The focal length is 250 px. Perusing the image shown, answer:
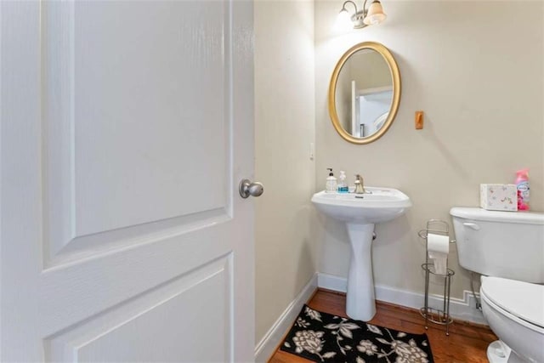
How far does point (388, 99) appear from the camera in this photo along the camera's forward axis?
1695mm

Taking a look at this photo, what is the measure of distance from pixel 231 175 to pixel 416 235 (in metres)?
1.49

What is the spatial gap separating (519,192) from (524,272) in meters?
0.43

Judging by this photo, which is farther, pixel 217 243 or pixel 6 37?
pixel 217 243

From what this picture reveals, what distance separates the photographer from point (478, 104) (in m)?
1.49

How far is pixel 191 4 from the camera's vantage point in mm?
571

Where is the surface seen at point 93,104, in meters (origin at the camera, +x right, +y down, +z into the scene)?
(-0.29, -0.12, 0.40)

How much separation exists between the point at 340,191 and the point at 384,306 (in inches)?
33.3

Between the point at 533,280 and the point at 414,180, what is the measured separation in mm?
738

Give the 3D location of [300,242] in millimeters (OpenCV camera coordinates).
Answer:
(194, 417, 1687)

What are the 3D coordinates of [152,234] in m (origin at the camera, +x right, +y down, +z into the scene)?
(-0.24, 0.11, 0.50)

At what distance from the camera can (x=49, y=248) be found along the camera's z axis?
353 millimetres

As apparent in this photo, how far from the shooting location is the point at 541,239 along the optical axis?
3.99 feet

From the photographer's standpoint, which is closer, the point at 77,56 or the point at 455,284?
the point at 77,56

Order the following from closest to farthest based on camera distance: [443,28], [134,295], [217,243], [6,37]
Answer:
[6,37]
[134,295]
[217,243]
[443,28]

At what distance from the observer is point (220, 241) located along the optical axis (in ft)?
2.18

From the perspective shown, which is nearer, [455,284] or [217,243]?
[217,243]

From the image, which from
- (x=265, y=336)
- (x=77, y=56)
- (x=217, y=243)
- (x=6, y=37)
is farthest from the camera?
(x=265, y=336)

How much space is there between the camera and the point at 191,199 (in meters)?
0.58

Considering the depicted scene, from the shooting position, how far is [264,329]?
1.23 metres

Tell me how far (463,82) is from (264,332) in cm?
184

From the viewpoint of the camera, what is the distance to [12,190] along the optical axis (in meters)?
0.32

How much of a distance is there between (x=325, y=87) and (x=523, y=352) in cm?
174
